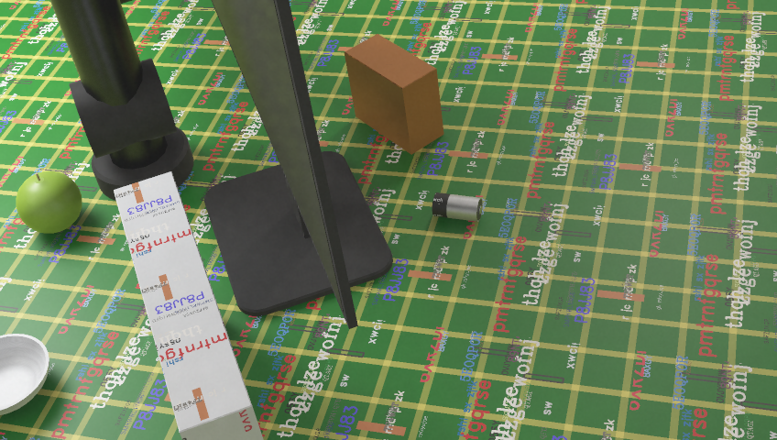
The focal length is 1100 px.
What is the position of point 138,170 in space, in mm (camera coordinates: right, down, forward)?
(-289, -57, 1273)

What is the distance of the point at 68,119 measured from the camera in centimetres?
142.5

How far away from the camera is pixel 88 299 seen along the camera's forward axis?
3.869 feet

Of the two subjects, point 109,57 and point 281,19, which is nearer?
point 281,19

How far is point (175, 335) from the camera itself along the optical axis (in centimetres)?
85.0

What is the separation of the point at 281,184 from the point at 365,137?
0.417 ft

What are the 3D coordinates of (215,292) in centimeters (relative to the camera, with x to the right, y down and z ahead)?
(-18.2, 7.7, 116.3)

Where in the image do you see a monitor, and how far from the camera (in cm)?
(262, 198), 124.9 cm

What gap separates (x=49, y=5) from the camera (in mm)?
1645

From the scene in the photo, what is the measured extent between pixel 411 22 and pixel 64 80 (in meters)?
0.48

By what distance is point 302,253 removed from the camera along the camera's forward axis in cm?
117.6

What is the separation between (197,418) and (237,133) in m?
0.62

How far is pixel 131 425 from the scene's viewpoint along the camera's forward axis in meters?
1.05

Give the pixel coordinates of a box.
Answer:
(395, 93)

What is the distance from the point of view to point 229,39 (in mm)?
1223

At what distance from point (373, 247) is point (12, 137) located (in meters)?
0.54

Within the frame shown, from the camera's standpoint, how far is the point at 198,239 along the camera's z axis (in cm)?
122.7

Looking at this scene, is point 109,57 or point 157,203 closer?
point 157,203

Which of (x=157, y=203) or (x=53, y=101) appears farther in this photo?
(x=53, y=101)
